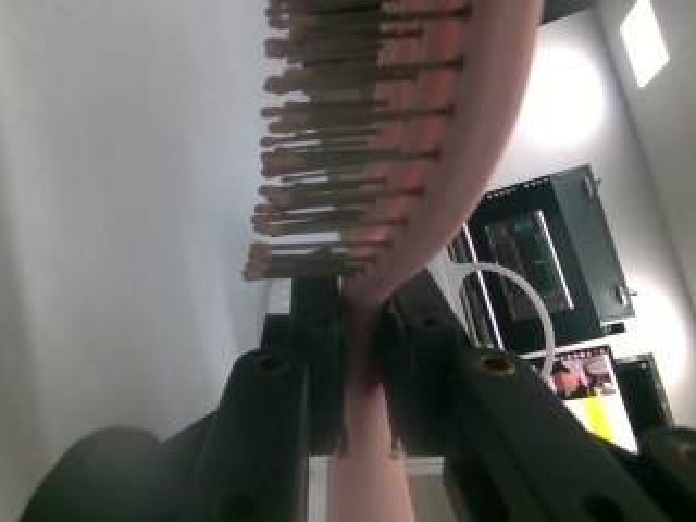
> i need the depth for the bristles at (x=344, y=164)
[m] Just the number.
0.074
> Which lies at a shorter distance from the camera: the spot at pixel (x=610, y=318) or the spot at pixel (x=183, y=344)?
spot at pixel (x=183, y=344)
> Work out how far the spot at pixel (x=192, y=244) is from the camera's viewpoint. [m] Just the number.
0.201
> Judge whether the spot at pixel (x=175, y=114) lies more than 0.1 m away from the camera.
yes
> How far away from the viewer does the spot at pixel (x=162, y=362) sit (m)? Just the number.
0.162
